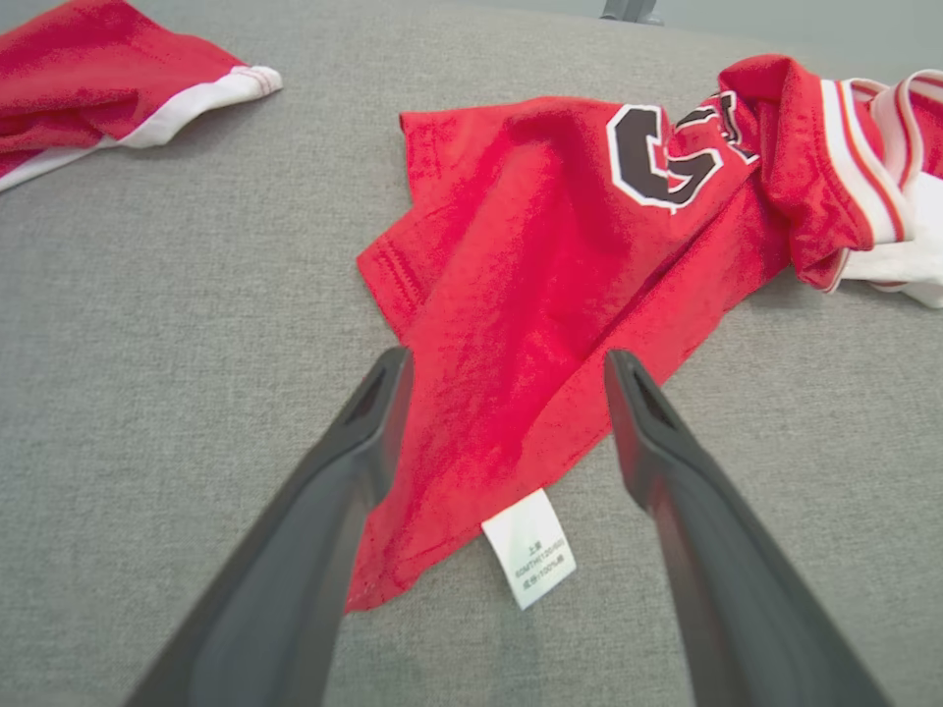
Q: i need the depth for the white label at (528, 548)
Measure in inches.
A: It's 6.7 inches away.
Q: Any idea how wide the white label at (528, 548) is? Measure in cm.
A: About 2.5 centimeters across.
